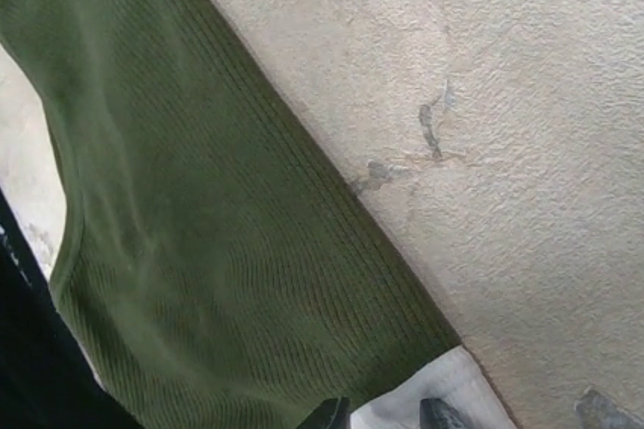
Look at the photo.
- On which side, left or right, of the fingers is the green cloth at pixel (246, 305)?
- It's left for the green cloth at pixel (246, 305).
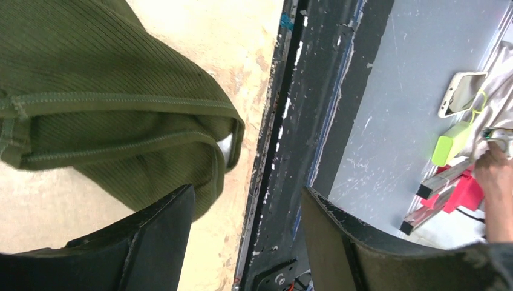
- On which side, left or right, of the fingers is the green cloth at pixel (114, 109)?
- It's left for the green cloth at pixel (114, 109).
